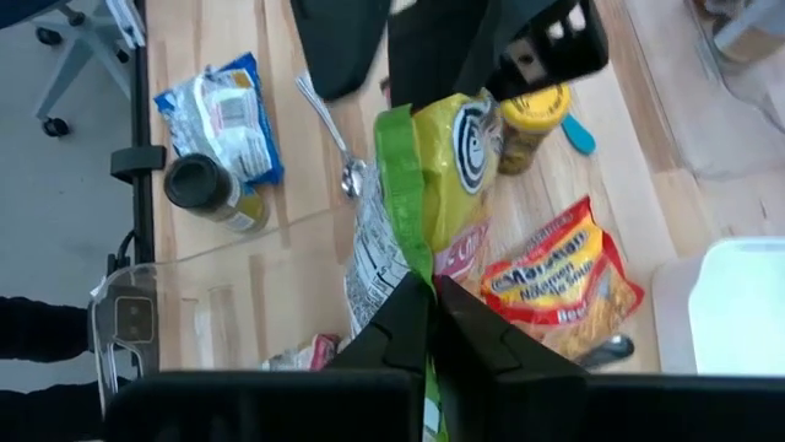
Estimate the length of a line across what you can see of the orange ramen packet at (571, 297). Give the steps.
Real size ≈ 10.8 cm
Edge pixels: (529, 239), (603, 341)
Size in the image = √((603 - 529)² + (341 - 239)²) = 126 px
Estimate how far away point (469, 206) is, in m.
0.106
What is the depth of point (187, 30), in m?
0.460
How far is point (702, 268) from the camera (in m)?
0.282
